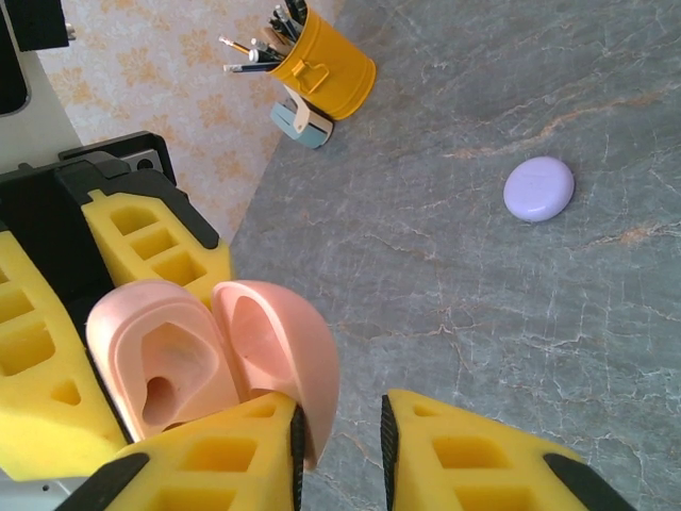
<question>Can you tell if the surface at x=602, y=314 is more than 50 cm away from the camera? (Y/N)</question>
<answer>N</answer>
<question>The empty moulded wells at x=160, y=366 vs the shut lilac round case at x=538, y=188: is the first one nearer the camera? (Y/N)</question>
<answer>Y</answer>
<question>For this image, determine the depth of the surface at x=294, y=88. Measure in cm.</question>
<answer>51.3 cm</answer>
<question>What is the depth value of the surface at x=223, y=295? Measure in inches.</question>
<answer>3.4 in</answer>
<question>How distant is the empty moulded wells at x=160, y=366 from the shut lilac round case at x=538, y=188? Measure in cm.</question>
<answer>28.8 cm</answer>
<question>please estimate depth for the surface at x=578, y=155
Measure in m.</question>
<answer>0.306 m</answer>
